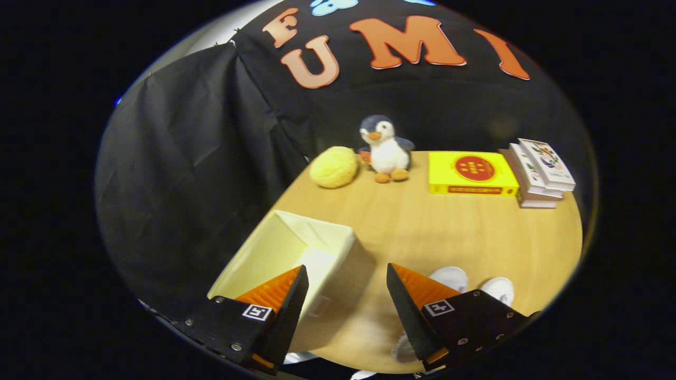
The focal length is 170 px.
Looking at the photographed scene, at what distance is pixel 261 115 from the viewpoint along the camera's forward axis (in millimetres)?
814

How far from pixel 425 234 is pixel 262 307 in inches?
13.73

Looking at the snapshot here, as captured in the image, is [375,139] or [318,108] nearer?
[375,139]

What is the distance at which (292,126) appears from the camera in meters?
0.92

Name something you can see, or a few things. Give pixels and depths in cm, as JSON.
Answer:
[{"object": "yellow flat box", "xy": [471, 173], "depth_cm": 37.0}, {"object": "penguin plush", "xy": [386, 148], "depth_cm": 48.1}, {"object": "cream storage box", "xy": [295, 253], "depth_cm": 36.6}, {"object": "wooden table", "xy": [422, 227], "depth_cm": 35.2}, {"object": "yellow fluffy ball", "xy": [333, 167], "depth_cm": 53.6}]

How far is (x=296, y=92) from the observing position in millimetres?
731

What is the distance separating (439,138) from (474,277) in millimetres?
598

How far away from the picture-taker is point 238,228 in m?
0.87

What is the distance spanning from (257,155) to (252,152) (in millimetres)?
46

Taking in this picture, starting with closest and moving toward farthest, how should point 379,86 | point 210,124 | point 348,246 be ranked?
point 348,246 < point 379,86 < point 210,124

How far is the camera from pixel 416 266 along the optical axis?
0.945 feet

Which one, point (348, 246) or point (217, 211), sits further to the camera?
point (217, 211)

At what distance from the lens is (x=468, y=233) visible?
0.29m

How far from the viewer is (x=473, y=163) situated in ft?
1.29

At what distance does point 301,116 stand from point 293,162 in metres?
0.34

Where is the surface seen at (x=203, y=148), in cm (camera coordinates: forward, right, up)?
(64.0, -72.3, 28.7)

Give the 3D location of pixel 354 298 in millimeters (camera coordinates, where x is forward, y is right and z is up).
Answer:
(268, 18, -216)

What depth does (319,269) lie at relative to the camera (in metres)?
0.34
